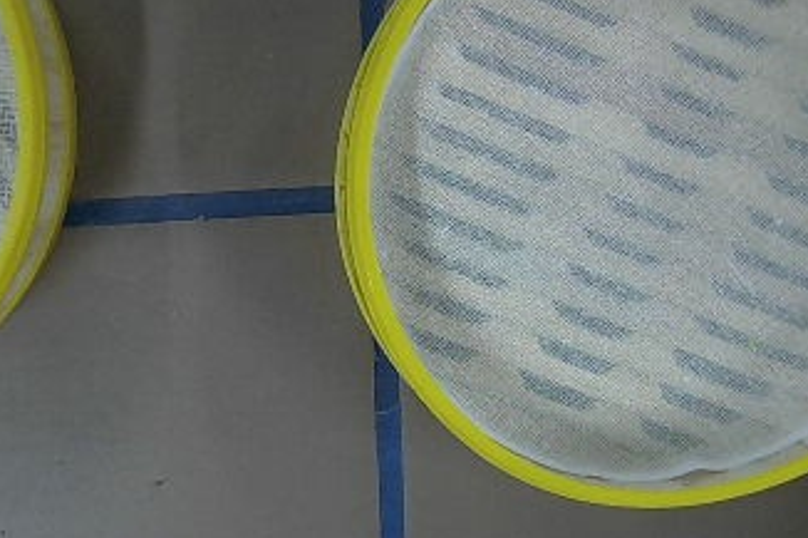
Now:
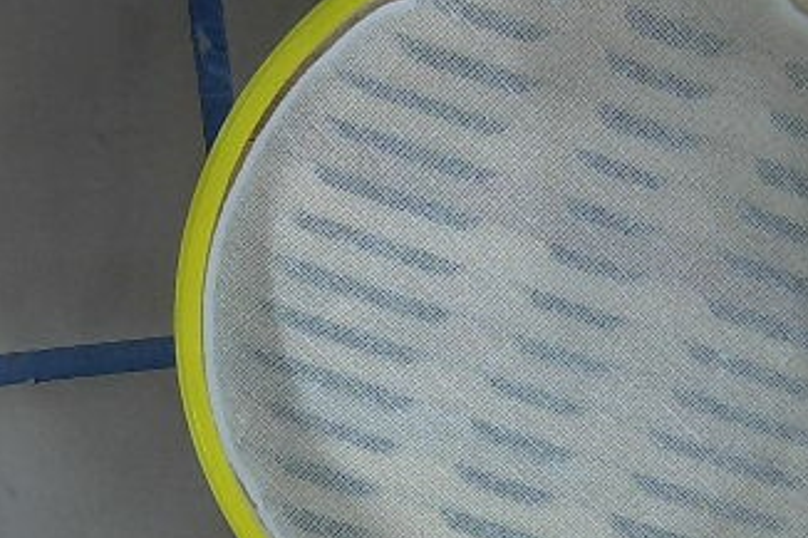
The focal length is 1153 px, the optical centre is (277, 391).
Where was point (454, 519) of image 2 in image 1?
[548, 346]
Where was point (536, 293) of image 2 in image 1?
[630, 161]
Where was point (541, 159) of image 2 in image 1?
[643, 50]
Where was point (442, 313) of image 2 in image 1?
[553, 174]
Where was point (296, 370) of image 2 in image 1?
[429, 215]
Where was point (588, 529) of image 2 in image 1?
[657, 360]
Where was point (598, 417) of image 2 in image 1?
[672, 268]
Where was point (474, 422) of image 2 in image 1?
[571, 266]
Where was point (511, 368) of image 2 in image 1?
[605, 222]
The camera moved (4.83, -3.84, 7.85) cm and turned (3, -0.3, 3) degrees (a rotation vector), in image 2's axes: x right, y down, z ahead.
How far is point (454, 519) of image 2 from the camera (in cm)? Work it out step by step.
In image 1: (548, 346)
Lens distortion: small
With the camera's turn undone = (548, 346) rotated by (-3, 0.3, -3) degrees = (553, 392)
Parallax in y = 392 - 519 = -127 px
Pixels from centre = 392 - 391 = 1 px
Depth = (focal length × move down - pixels from centre × move ahead) / parallax = (1153 × (-3.84) - 1 × 7.85) / (-127) = (-4427.52 - 7.85) / (-127) = -4435.37 / (-127) = 34.9 cm
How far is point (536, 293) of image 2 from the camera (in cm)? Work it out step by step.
In image 1: (630, 161)
Lens distortion: small
With the camera's turn undone = (630, 161) rotated by (-3, 0.3, -3) degrees = (622, 205)
Parallax in y = 205 - 293 = -88 px
Pixels from centre = 205 - 391 = -186 px
Depth = (focal length × move down - pixels from centre × move ahead) / parallax = (1153 × (-3.84) - (-186) × 7.85) / (-88) = (-4427.52 - (-1460.1)) / (-88) = -2967.42 / (-88) = 33.7 cm
